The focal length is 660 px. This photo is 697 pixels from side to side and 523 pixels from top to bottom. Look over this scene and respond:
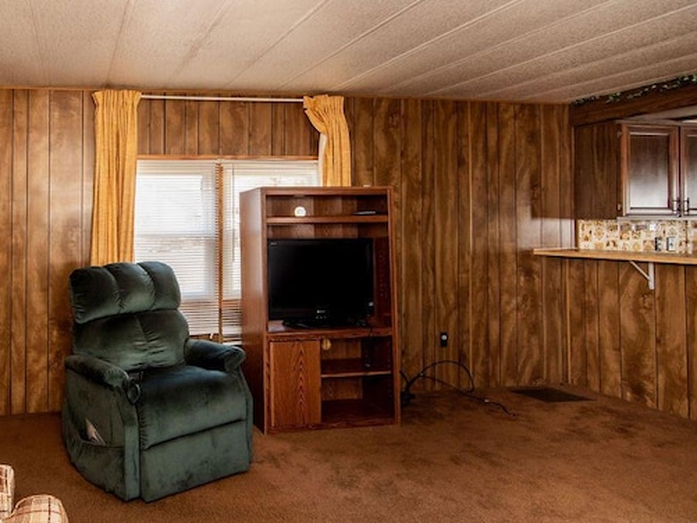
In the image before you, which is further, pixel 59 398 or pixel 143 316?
pixel 59 398

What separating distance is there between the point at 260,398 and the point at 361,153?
2.04 metres

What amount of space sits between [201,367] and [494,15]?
244cm

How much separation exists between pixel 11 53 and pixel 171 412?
89.2 inches

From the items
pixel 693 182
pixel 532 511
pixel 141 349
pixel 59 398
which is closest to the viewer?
pixel 532 511

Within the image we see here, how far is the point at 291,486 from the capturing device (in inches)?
129

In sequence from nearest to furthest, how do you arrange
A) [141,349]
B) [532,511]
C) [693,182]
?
[532,511] < [141,349] < [693,182]

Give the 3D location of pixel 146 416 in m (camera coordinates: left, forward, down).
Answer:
(0.94, 3.07, 0.73)

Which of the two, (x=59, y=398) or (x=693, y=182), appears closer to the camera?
(x=59, y=398)

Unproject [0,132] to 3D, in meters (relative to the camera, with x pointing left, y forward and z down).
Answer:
(2.42, 4.50, -0.89)

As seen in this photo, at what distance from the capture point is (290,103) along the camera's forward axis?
5.01 metres

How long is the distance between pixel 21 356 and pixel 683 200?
206 inches

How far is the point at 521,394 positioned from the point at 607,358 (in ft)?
2.35

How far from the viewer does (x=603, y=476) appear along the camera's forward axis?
11.3ft

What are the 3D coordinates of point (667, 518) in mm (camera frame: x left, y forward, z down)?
(-1379, 2939, 1113)

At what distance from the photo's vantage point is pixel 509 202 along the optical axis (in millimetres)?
5497

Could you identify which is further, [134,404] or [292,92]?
[292,92]

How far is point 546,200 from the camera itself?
18.4 feet

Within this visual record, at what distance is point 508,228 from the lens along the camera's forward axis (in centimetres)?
549

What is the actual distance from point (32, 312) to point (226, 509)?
2.43 meters

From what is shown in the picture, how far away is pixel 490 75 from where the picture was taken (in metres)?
4.52

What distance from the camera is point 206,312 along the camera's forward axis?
4834mm

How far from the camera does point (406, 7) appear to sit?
3.10 m
